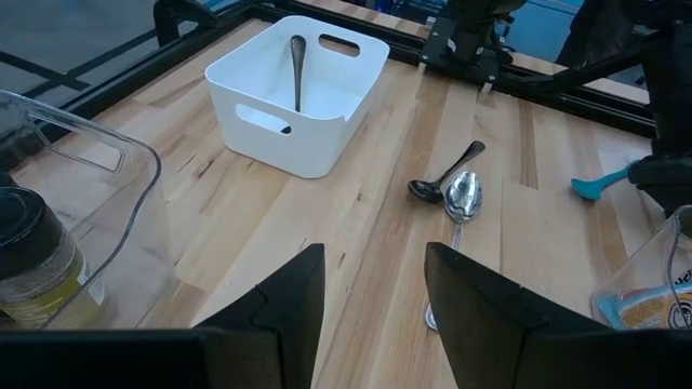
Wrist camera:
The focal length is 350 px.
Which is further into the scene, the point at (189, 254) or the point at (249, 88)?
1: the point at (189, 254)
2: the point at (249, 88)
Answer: 2: the point at (249, 88)
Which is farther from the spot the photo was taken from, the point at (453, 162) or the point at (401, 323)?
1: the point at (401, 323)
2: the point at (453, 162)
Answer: 2: the point at (453, 162)
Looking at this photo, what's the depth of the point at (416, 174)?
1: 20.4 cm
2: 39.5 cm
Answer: 2: 39.5 cm
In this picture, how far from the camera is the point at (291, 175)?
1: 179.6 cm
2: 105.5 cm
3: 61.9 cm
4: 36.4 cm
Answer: 4: 36.4 cm
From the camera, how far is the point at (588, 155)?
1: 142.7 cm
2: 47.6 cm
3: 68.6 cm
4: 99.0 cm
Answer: 2: 47.6 cm
